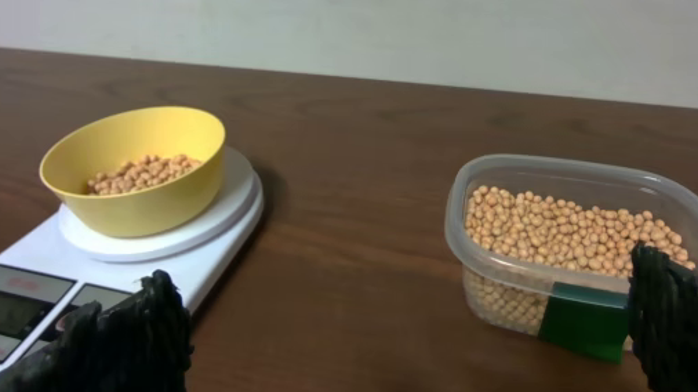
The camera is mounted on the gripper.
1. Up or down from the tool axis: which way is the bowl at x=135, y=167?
Shift down.
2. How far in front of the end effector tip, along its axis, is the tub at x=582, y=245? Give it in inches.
6.4 inches or so.
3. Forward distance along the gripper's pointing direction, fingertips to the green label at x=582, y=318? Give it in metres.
0.115 metres ahead.
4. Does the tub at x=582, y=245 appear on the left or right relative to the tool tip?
From what I can see, right.
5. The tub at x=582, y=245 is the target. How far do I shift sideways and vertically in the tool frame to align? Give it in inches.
Shift 4.7 inches right and 4.1 inches down.
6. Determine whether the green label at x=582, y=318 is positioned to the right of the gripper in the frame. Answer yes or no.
yes
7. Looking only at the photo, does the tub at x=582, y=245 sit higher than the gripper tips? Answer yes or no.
Yes.
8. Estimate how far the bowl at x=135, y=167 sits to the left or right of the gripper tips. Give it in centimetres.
Should be 20.3 centimetres left.
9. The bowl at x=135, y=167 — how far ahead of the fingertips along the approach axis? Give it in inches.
About 9.4 inches, forward only.
